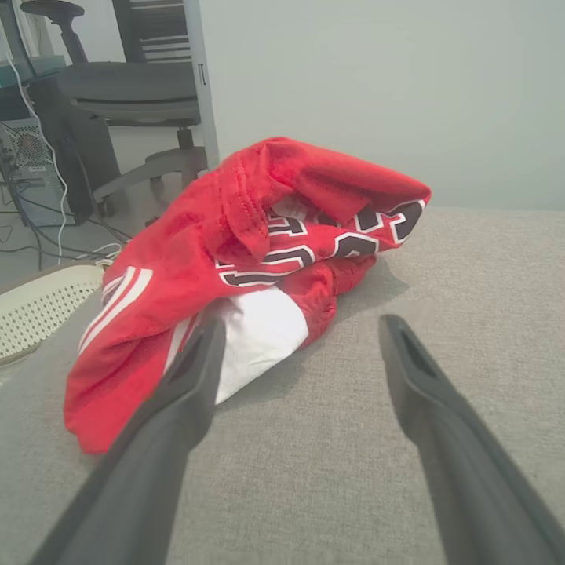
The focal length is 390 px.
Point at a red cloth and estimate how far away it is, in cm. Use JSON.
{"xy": [282, 246], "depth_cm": 24.0}
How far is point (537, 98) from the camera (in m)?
0.611
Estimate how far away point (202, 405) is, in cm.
8.8
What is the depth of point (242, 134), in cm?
69.9
